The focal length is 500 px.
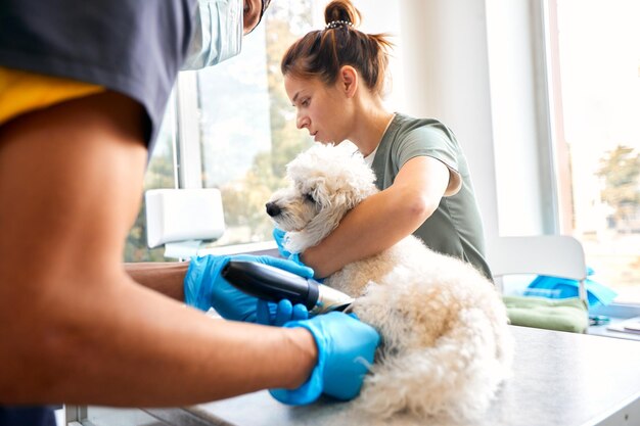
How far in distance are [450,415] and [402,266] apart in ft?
0.83

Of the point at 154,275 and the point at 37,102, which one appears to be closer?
the point at 37,102

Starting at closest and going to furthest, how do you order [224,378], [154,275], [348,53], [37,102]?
[37,102] < [224,378] < [154,275] < [348,53]

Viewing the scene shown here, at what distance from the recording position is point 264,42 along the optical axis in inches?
90.8

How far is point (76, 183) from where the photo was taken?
10.9 inches

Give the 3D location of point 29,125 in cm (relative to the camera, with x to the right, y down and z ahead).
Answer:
(-17, -5, 29)

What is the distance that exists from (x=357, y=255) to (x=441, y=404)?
17.1 inches

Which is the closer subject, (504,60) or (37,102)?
(37,102)

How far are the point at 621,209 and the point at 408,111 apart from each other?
46.0 inches

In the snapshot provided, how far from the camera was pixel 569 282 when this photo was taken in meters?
2.30

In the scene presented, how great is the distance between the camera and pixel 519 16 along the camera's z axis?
8.96ft

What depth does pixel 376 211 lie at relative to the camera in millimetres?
930

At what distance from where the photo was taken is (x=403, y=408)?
548 mm

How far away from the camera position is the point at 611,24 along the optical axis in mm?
2395

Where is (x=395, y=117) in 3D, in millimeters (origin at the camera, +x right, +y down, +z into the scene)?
(218, -276, 1442)

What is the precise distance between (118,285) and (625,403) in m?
0.57

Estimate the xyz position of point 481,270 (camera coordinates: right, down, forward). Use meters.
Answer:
(0.41, 0.15, 1.28)

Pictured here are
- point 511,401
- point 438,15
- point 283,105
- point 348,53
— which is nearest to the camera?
point 511,401

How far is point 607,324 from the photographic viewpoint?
2.35 m

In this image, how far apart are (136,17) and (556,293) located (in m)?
2.46

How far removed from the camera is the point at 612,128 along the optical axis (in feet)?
7.95

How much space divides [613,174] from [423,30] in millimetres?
1268

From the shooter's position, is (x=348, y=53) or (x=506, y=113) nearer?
(x=348, y=53)
